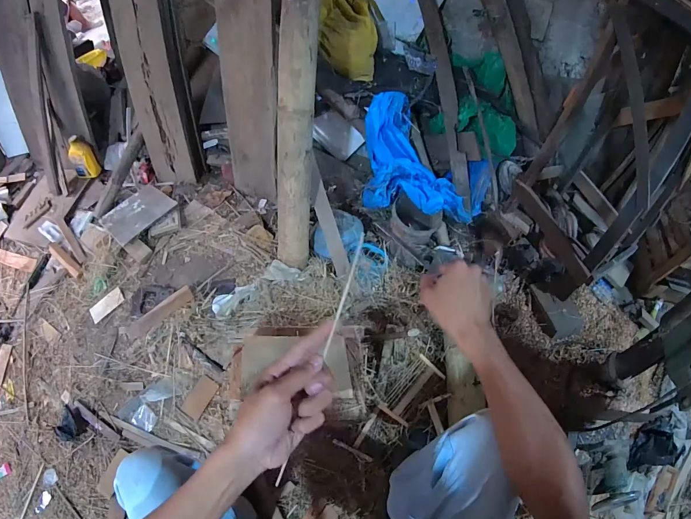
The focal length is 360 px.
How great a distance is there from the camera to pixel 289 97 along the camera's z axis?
0.725 metres

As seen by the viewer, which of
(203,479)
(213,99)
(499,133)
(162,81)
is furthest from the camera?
(213,99)

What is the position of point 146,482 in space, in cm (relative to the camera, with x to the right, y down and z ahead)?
(-20.7, 23.7, 27.9)

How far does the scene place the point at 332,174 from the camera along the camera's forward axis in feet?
3.794

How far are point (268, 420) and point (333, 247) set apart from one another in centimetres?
73.8

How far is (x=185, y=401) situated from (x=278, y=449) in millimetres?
645

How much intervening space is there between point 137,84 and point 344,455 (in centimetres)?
125.2

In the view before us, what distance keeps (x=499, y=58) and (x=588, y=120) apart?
0.417 m

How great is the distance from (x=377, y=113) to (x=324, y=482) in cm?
95.1

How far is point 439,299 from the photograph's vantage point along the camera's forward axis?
41.1cm

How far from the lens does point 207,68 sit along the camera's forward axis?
1156 mm

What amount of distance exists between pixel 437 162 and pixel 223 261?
79.0 centimetres

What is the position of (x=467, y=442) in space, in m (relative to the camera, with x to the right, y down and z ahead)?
(0.152, 0.217, 0.371)

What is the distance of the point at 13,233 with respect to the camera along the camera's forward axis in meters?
1.018

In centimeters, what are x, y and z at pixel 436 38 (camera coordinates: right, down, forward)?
(28.0, -64.8, 87.5)

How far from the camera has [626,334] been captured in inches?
36.27

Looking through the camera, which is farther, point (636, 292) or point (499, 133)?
point (636, 292)

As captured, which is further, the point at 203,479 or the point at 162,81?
the point at 162,81

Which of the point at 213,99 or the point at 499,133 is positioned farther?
the point at 213,99

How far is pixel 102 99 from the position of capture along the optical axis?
1188 millimetres

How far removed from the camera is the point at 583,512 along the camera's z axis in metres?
0.230

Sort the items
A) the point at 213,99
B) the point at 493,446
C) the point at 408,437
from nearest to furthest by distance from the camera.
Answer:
the point at 493,446, the point at 408,437, the point at 213,99

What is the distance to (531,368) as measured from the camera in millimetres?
825
